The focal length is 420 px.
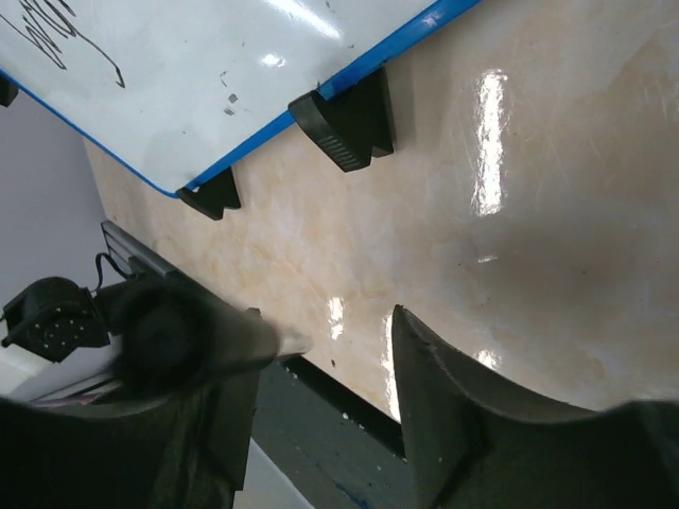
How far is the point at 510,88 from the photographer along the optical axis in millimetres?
118

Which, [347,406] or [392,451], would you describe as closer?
[392,451]

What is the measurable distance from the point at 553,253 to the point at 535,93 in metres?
0.047

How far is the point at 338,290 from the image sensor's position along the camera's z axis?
8.73 inches

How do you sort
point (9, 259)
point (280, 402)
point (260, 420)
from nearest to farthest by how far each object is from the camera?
point (280, 402) → point (260, 420) → point (9, 259)

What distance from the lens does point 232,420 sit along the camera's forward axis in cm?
11.4

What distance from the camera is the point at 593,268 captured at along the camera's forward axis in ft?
0.383

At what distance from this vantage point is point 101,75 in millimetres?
210

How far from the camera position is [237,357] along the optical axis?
0.383ft

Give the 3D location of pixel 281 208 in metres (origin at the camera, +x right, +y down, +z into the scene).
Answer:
(-0.033, -0.029, 0.239)

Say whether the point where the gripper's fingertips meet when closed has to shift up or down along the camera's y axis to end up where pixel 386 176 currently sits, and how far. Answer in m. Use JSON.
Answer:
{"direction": "up", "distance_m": 0.053}

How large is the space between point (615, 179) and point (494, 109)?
39 millimetres

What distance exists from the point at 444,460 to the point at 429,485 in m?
0.018

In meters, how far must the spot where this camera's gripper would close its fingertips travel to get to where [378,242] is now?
0.050

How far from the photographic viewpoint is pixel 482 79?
124 mm

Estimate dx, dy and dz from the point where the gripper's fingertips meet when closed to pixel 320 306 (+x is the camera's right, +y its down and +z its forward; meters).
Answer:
(-0.007, 0.008, 0.091)

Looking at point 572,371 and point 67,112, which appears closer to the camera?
point 572,371

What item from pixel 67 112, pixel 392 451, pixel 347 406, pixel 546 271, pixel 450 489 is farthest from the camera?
pixel 67 112

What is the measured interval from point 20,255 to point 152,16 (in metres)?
0.716

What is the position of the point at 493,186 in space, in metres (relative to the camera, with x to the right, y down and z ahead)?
(0.049, -0.023, 0.132)

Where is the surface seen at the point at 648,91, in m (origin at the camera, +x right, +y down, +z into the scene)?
(0.072, -0.039, 0.095)

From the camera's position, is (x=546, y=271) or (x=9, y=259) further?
(x=9, y=259)

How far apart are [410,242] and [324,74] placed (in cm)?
7.2

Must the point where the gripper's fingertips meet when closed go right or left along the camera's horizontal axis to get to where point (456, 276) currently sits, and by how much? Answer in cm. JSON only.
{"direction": "right", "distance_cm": 4.8}

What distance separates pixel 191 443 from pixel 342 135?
0.327ft

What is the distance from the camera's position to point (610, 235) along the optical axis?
111 mm

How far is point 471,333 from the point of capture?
0.160 m
